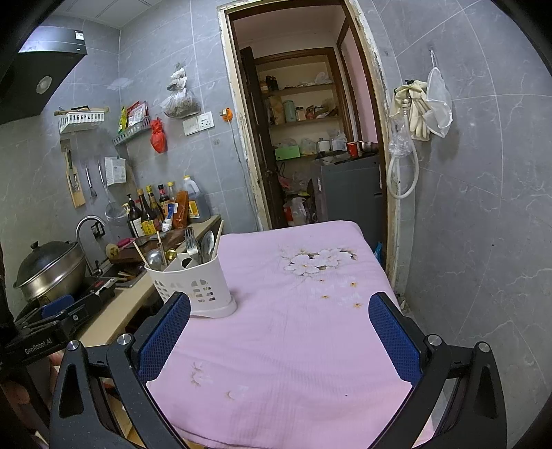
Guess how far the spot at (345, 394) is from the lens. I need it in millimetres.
About 208 millimetres.

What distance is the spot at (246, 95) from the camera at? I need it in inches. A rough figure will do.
The spot at (246, 95) sits about 37 inches away.

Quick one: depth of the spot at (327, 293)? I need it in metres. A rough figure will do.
That's 0.41 metres.

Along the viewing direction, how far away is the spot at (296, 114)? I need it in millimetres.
1997 millimetres from the camera.

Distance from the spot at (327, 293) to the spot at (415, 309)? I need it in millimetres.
Roughly 999 millimetres.

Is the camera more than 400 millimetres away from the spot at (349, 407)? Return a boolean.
False

